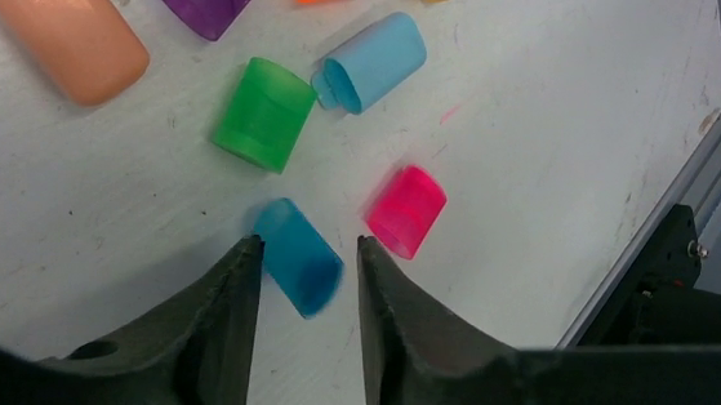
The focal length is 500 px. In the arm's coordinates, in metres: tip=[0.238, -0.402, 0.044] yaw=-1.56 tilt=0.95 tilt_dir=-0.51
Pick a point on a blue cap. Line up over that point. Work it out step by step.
Blue cap: at (301, 261)
Where the gripper would land: (307, 243)
Error right in the image ~ -0.002 m
Error up in the image ~ -0.005 m
Image right, in the arm's axes = (cos(yaw), sin(yaw)) = (cos(-1.56), sin(-1.56)) = (0.011, -1.000)
Image up, in the arm's axes = (-sin(yaw), cos(yaw)) = (1.000, 0.011)
Move = error right * image right + error up * image up = -0.002 * (0.011, -1.000) + (-0.005) * (1.000, 0.011) = (-0.005, 0.002) m
New position = tip + move = (0.238, -0.402) + (-0.005, 0.002) = (0.233, -0.400) m
Distance to move = sqrt((-0.005)**2 + 0.002**2) = 0.005 m
Lined up to begin with (within 0.02 m)? 0.005 < 0.02, so yes
